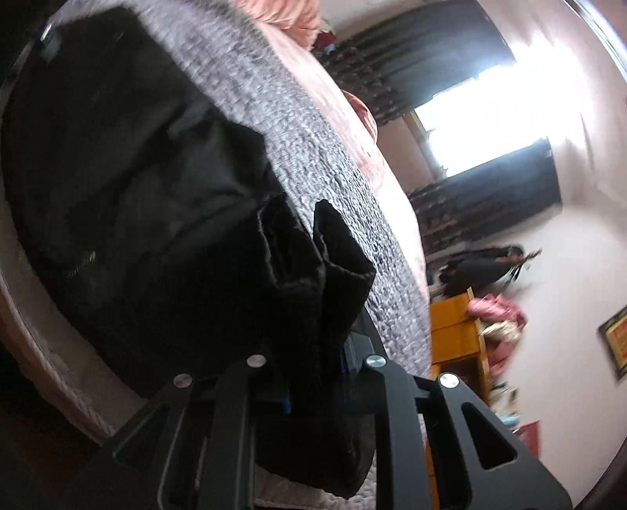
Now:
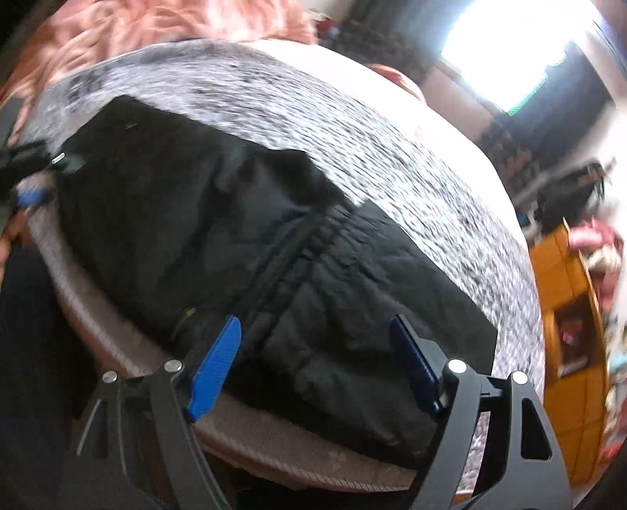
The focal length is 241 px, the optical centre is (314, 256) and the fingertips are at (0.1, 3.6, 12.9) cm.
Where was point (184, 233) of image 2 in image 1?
[118, 164]
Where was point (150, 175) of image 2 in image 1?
[112, 90]
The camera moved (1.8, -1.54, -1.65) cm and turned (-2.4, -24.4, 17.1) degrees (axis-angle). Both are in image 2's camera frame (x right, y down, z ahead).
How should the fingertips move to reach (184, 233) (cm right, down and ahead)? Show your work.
Same point in image 1: (118, 164)
Lens distortion: too large to triangulate
Depth by eye ≈ 17.8 cm
Right of the camera ≈ -10.8 cm
Down from the camera ≈ -2.0 cm
Offset = (right, down, depth) - fingertips = (-10.8, -2.0, 17.8) - (0.1, 3.6, 12.9) = (-10.9, -5.6, 4.9) cm
Between the fingers? no
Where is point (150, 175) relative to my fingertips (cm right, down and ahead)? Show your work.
Same point in image 1: (112, 90)
Lens distortion: too large to triangulate
Depth by eye ≈ 18.3 cm
Right of the camera ≈ -15.8 cm
Down from the camera ≈ -7.9 cm
Offset = (right, down, depth) - fingertips = (-15.8, -7.9, 18.3) - (0.1, 3.6, 12.9) = (-15.9, -11.5, 5.4) cm
Between the fingers? no
